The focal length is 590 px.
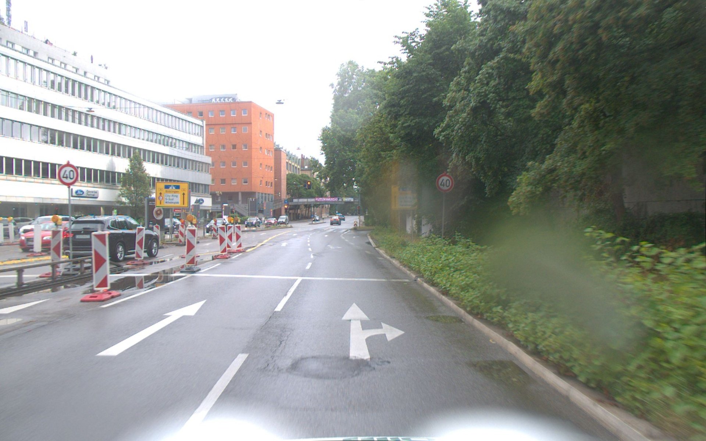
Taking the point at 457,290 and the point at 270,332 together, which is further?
the point at 457,290

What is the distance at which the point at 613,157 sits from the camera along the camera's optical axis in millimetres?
9292

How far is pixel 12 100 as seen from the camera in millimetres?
63171

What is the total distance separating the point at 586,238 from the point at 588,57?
8926 mm

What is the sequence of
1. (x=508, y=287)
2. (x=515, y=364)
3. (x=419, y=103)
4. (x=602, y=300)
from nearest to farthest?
(x=602, y=300) < (x=515, y=364) < (x=508, y=287) < (x=419, y=103)

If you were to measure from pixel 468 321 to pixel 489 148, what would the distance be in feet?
24.7

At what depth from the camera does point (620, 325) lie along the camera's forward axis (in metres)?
6.08

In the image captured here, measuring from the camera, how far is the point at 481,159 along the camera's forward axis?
16462 millimetres

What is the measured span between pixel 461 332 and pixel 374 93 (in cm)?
3594

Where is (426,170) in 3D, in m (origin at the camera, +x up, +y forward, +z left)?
(1.93, 25.84, -2.96)

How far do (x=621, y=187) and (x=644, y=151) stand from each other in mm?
2021

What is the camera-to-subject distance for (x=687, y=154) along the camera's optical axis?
28.1 feet

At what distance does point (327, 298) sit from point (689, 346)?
8.49 metres

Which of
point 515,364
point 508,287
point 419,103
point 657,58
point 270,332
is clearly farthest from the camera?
point 419,103

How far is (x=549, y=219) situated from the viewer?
25445 mm

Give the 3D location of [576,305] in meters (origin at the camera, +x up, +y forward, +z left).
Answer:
(-0.90, 6.38, -2.34)

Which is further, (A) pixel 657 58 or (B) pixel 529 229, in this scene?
(B) pixel 529 229

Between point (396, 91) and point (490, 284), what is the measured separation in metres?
17.0

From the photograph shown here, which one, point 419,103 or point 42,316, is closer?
point 42,316

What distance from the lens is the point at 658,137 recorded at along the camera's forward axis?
356 inches

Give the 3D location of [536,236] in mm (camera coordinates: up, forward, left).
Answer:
(-824, 26006, -7770)

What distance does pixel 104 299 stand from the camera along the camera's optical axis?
37.1 feet

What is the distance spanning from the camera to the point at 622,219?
1628cm
